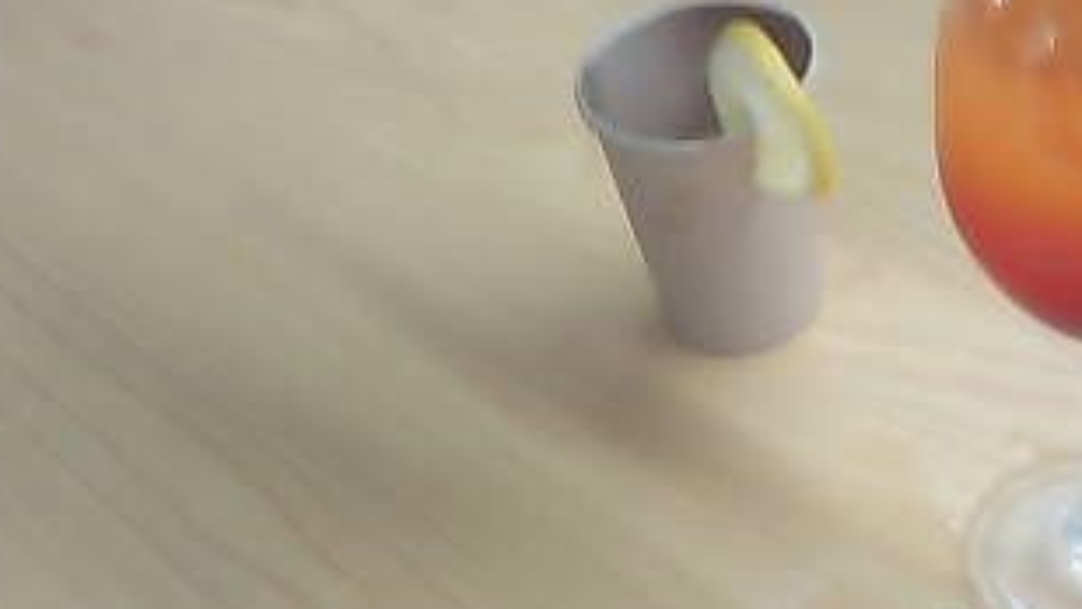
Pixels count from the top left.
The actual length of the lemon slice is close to 5 cm.
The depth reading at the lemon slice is 44 cm.
